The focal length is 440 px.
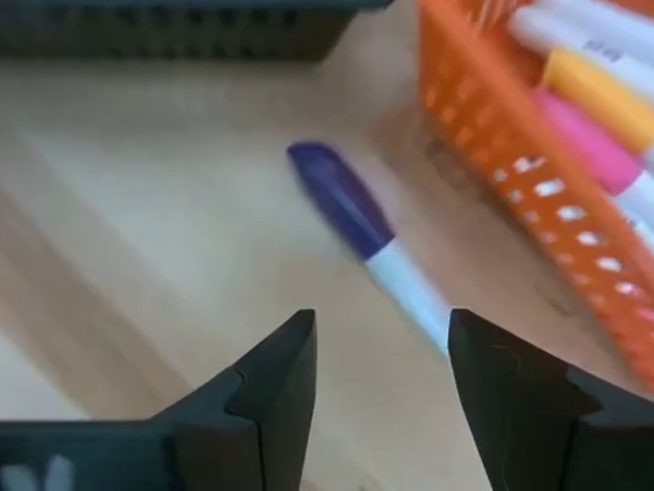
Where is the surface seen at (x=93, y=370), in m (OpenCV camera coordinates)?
(-0.068, 0.036, 0.129)

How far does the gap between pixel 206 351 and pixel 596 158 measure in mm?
123

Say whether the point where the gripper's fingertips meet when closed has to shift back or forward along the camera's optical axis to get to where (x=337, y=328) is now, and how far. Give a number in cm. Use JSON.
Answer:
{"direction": "forward", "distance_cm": 2.2}

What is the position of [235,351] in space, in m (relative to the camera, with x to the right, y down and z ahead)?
(-0.027, 0.031, 0.130)

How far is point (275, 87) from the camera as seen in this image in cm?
13.5

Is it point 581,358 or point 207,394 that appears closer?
point 207,394

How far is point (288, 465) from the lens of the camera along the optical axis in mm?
75

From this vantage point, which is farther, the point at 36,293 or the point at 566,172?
the point at 36,293

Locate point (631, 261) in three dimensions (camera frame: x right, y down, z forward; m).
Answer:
(0.055, 0.003, 0.078)

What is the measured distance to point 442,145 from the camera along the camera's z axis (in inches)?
5.28

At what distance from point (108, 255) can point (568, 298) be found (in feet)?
0.453

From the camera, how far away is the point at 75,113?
133 mm

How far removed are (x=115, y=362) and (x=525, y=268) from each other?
0.124 metres

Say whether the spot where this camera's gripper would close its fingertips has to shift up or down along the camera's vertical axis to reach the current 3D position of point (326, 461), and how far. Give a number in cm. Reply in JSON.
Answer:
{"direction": "down", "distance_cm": 4.4}

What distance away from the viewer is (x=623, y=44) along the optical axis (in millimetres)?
122

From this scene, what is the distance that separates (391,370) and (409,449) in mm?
24

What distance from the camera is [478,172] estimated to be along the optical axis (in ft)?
0.427

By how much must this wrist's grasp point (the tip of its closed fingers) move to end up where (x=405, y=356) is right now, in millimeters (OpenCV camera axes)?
(9, 14, 22)

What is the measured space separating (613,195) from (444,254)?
5.0 cm

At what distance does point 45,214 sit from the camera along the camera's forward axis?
0.432 ft

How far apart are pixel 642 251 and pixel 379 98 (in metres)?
0.085

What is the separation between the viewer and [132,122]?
13.4 centimetres

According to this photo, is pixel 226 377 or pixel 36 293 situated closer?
pixel 226 377

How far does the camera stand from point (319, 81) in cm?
13.5

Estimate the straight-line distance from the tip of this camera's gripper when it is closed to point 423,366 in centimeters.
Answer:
3.1
